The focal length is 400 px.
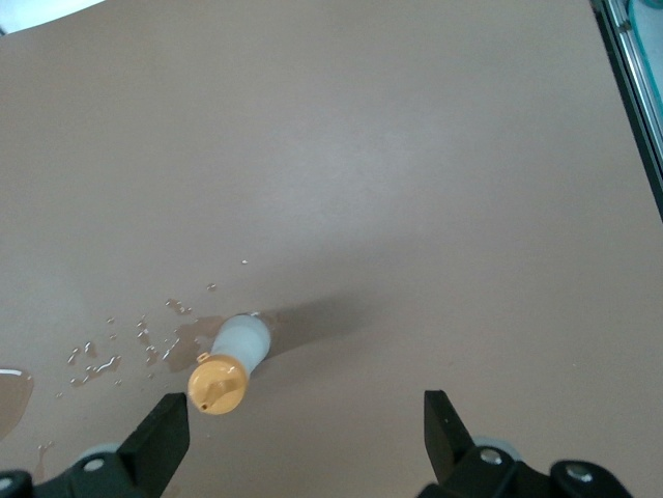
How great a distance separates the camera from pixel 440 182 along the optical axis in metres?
0.543

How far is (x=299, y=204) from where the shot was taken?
535mm

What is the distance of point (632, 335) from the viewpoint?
1.887 feet

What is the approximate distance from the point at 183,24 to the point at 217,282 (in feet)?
1.103

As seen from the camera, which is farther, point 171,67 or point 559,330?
point 559,330

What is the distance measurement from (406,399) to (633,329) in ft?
1.133

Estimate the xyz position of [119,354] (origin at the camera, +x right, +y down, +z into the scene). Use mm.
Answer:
(-287, 139, 533)

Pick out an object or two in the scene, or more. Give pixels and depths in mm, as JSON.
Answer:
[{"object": "bottle", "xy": [229, 362], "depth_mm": 381}]

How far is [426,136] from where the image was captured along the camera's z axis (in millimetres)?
538

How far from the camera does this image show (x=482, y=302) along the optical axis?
1.832ft

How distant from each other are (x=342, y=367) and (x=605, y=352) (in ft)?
1.254

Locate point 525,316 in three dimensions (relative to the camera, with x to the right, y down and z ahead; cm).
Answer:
(27.1, 9.4, 56.4)

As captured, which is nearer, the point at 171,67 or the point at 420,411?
the point at 171,67

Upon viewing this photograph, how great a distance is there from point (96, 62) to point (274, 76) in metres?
0.226

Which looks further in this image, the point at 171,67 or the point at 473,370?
the point at 473,370

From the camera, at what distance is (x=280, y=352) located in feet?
1.791

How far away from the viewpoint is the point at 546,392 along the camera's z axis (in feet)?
1.880

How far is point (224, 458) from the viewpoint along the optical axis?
1.807 feet
